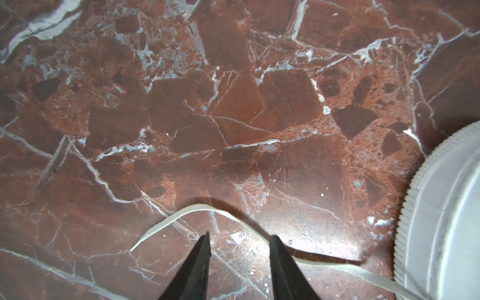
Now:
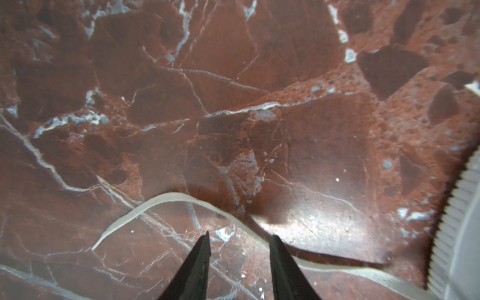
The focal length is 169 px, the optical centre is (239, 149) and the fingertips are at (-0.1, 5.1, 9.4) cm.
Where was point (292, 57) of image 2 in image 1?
[287, 110]
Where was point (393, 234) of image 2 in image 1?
[365, 237]
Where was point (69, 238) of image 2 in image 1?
[112, 241]
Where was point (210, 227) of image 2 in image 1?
[227, 232]
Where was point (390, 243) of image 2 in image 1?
[364, 244]
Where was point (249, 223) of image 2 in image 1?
[257, 228]
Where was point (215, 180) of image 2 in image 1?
[232, 194]
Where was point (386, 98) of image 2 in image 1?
[352, 138]
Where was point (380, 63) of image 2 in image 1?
[346, 115]
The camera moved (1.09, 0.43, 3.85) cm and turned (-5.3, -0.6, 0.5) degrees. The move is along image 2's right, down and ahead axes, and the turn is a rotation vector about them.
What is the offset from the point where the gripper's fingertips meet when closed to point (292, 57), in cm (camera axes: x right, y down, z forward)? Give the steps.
In image 1: (287, 110)
Lens distortion: small, but non-square pixels can throw off triangulation
Depth by eye: about 8.8 cm
Right of the camera: about 2.8 cm
Down from the camera: about -4.5 cm
From the fingertips = (right, down, depth) - fingertips = (2.8, -4.5, 8.8) - (-0.1, 5.1, 9.4) = (2.9, -9.6, -0.6) cm
Would closing now pinch that exact spot? no
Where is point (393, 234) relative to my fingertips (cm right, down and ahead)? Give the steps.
In image 1: (365, 237)
Lens distortion: small
Without the rotation = (365, 237) rotated by (5.3, 0.6, -0.5) degrees = (363, 218)
Shift in x = 363 - 393 = -30 px
Pixels from centre = 363 - 239 = 124 px
Depth = (focal length * move right - pixels from centre * move ahead) / shift = (169 * 1.09 - 124 * 3.85) / (-30) = (184.21 - 477.4) / (-30) = -293.19 / (-30) = 9.8 cm
Right of the camera: about 9.0 cm
Down from the camera: about 4.6 cm
From the fingertips = (right, down, depth) - fingertips = (9.0, 4.6, 9.8) - (-0.1, 5.1, 9.4) = (9.1, -0.5, 0.4) cm
Would closing now pinch that exact spot? no
